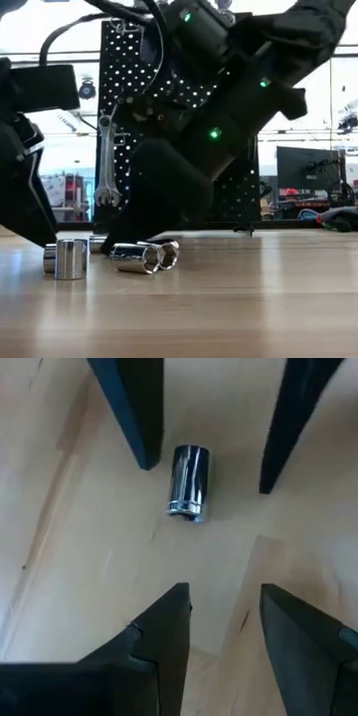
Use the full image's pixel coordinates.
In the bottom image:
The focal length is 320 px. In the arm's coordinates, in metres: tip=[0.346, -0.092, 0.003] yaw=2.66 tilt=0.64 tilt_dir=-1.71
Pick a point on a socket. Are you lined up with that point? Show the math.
Socket: pixel (189, 481)
Going straight down, the gripper lands at: (232, 598)
Gap right in the picture ≈ -0.014 m
Gap up in the picture ≈ 0.044 m
Picture right, in the arm's axes = (cos(yaw), sin(yaw)) = (cos(2.66), sin(2.66)) = (-0.886, 0.463)
Picture up, in the arm's axes = (-sin(yaw), cos(yaw)) = (-0.463, -0.886)
Move = gap right × picture right + gap up × picture up = -0.014 × (-0.886, 0.463) + 0.044 × (-0.463, -0.886) = (-0.008, -0.045) m
Goal = tip + move = (0.346, -0.092) + (-0.008, -0.045) = (0.338, -0.137) m
Distance to move = √((-0.008)² + (-0.045)²) = 0.046 m
Lined up (within 0.02 m)? 0.046 ≥ 0.02, so no
